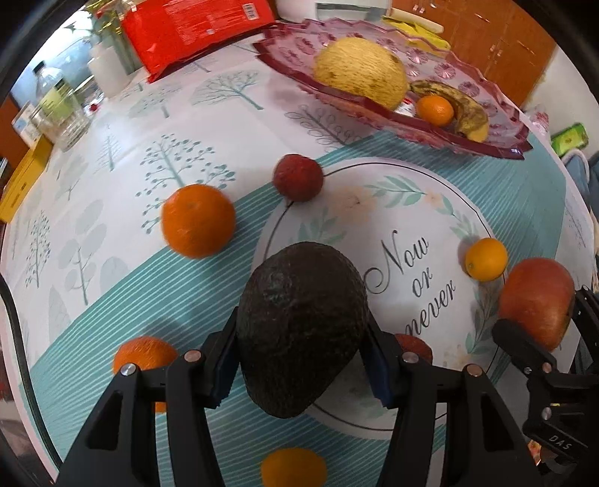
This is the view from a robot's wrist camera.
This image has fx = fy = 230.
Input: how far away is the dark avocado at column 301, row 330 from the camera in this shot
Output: 7.3 cm
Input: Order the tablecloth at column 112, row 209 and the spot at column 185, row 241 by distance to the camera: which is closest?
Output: The spot at column 185, row 241
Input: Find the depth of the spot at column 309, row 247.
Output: 9.1 cm
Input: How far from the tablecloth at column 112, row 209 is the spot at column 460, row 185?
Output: 31.5 cm
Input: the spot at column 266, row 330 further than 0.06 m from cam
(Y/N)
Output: Y
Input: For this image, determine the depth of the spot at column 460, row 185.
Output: 16.2 cm
